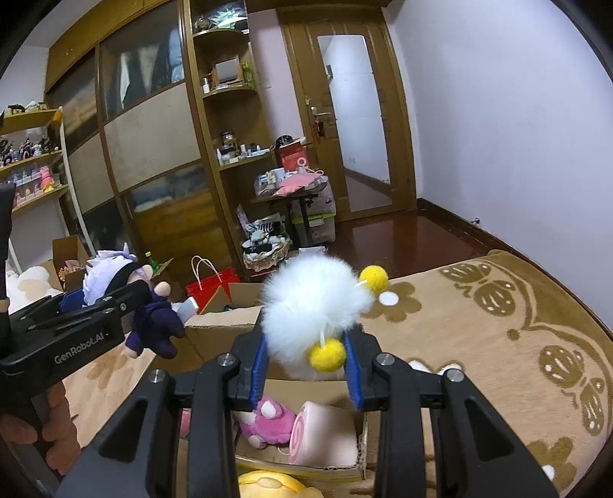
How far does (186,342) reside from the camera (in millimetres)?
282

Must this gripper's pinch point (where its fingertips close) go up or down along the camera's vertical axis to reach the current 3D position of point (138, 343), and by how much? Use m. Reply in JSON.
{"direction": "down", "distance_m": 0.034}

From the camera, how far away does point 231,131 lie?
1295 mm

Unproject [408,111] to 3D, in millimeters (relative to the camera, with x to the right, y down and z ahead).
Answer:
(887, -1236, 1630)

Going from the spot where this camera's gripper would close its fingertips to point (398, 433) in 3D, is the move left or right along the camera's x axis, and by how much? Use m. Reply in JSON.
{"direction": "right", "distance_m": 0.023}

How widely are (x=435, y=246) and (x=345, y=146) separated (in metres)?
1.056

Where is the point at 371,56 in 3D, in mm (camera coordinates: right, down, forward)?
(545, -1646, 1390)

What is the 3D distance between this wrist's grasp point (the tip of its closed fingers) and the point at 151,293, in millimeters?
131

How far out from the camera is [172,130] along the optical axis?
102.1cm

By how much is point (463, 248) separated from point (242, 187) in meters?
1.507

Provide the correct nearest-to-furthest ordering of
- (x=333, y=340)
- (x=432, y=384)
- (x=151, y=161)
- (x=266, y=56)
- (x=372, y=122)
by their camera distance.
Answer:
(x=432, y=384), (x=333, y=340), (x=151, y=161), (x=266, y=56), (x=372, y=122)

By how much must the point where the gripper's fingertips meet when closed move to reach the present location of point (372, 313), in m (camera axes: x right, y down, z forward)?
(0.109, 0.062, 0.245)

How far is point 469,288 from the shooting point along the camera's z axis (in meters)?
0.360

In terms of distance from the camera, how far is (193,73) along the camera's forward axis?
886 millimetres

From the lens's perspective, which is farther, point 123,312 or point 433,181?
point 433,181

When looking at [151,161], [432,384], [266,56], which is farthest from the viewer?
[266,56]

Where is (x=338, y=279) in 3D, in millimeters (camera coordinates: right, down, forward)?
(15, 12, 108)

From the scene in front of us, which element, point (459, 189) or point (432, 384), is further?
point (459, 189)

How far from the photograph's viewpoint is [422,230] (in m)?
1.675

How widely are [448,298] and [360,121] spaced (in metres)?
1.783

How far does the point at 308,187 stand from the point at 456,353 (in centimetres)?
100.7

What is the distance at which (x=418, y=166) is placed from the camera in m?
1.849

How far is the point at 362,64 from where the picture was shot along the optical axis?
1446mm

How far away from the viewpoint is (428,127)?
151.5 centimetres

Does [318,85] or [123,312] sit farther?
[318,85]

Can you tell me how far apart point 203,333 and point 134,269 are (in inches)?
5.74

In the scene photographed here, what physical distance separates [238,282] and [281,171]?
660mm
